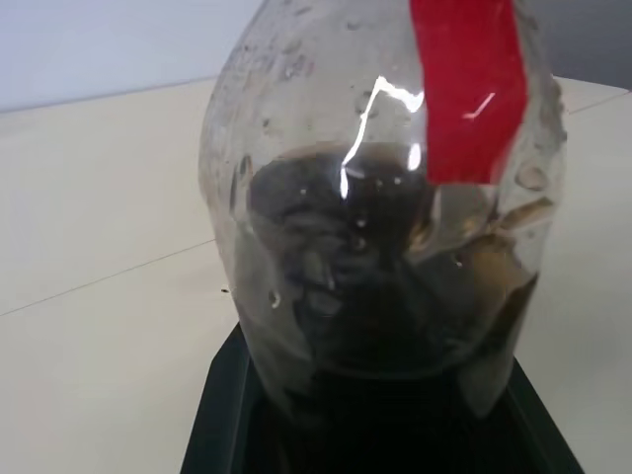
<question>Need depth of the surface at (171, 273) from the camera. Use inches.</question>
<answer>7.9 in.</answer>
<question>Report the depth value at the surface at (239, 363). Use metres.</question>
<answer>0.067 m.</answer>
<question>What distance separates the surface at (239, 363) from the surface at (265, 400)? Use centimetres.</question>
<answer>0.8 cm.</answer>
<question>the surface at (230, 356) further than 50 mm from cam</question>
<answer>Yep.</answer>
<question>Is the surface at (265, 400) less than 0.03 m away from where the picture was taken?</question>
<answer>Nope.</answer>
